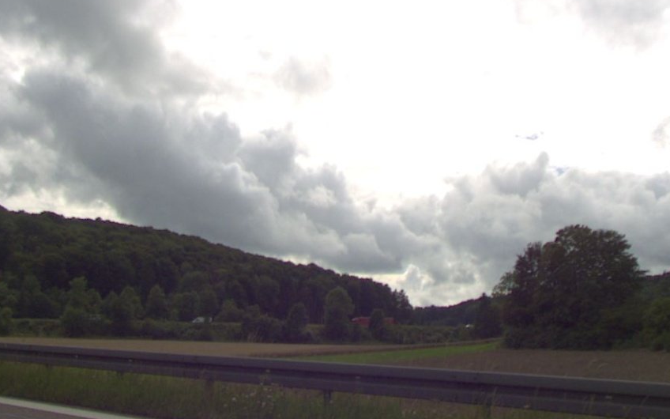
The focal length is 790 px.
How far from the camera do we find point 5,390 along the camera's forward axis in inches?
463

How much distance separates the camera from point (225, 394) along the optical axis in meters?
9.47

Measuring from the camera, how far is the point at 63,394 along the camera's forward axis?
35.3ft

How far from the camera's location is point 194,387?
1001cm

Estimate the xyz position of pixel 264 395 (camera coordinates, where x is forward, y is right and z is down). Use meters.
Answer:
(9.34, -0.86, 2.18)

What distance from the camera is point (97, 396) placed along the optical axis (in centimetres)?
1026

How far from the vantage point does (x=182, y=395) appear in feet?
32.6

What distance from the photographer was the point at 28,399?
1112 cm

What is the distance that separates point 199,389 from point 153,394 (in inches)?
22.8

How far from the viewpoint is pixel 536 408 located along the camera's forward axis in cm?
673

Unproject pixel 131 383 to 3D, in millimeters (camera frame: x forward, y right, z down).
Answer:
(10420, -2758, 2270)

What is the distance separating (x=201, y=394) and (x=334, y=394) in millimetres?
2054

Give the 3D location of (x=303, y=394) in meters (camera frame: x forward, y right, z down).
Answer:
(8.83, -0.37, 2.05)

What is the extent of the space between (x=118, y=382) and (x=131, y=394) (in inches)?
39.5

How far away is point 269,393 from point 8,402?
4284mm

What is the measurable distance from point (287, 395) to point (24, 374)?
4.83 metres

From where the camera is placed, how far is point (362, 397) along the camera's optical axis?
330 inches

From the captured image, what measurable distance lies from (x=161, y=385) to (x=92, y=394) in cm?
96
